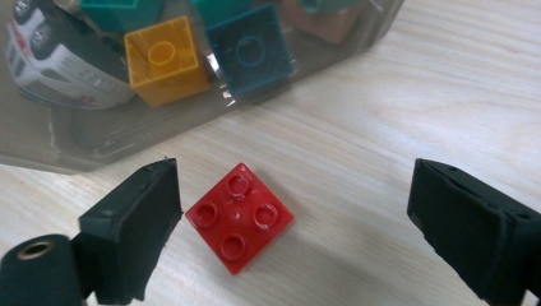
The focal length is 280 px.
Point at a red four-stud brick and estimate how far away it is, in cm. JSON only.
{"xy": [240, 217], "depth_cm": 10.7}
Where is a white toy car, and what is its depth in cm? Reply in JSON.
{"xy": [56, 58], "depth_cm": 10.8}
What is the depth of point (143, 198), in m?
0.07
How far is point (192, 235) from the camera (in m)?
0.13
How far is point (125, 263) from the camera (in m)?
0.06
